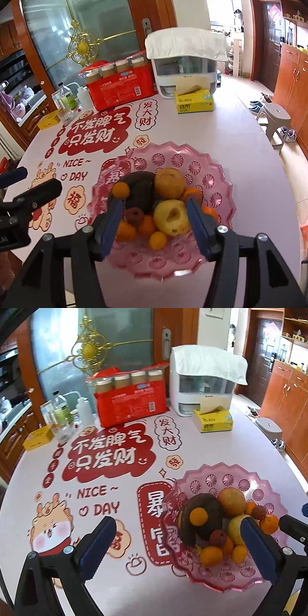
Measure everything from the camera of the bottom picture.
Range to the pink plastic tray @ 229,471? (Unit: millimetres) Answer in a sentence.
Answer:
I'd say 350 mm.
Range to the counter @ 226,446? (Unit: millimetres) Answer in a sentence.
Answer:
I'd say 497 mm.
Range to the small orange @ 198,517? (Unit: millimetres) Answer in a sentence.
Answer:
I'd say 256 mm.
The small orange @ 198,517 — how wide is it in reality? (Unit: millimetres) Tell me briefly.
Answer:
Just about 34 mm.
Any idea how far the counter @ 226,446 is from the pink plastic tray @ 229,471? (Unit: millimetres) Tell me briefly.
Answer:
Straight line: 178 mm.
